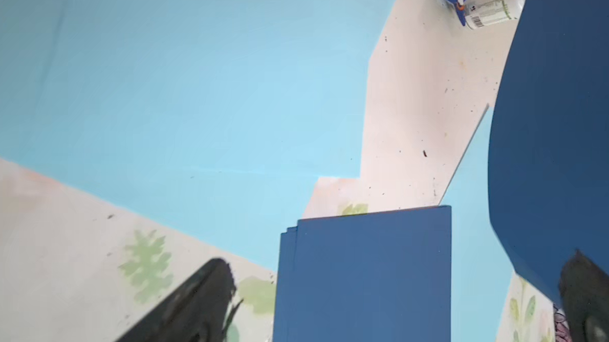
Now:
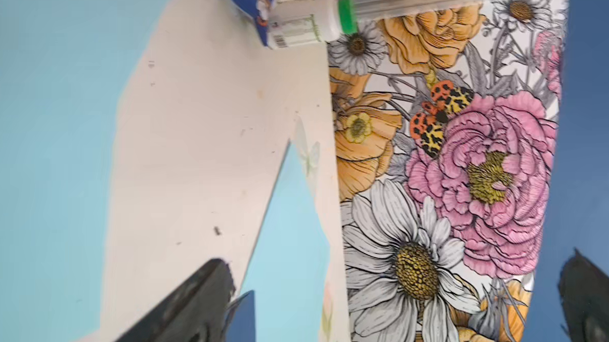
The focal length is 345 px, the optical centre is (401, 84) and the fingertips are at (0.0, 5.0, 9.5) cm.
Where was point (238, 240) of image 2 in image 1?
[440, 166]
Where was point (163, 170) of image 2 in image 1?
[392, 104]
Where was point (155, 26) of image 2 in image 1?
[387, 19]
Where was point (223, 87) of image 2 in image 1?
[431, 56]
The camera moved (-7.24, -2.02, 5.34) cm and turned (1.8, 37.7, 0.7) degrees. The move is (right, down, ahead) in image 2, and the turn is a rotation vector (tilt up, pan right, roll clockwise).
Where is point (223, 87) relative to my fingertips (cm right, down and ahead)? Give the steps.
Match in image 1: (431, 56)
Lens distortion: small
Without the rotation = (431, 56) rotated by (-1.8, -37.7, -0.7) degrees = (179, 64)
Disparity in x = 179 - 223 = -44 px
Pixels from centre = 179 - 401 = -222 px
Depth = (focal length * move right - pixels from centre * move ahead) / disparity = (345 * (-7.24) - (-222) * 5.34) / (-44) = (-2497.8 - (-1185.48)) / (-44) = -1312.32 / (-44) = 29.8 cm
Right of the camera = (x - centre x) * depth / focal length = (223 - 401) * 29.8 / 345 = -15.4 cm
Down from the camera = (y - centre y) * depth / focal length = (87 - 84) * 29.8 / 345 = 0.3 cm
From the fingertips = (right, down, depth) - fingertips = (-15.4, 0.3, 29.8) - (0.0, 5.0, 9.5) = (-15.4, -4.7, 20.3) cm
Between the fingers? no
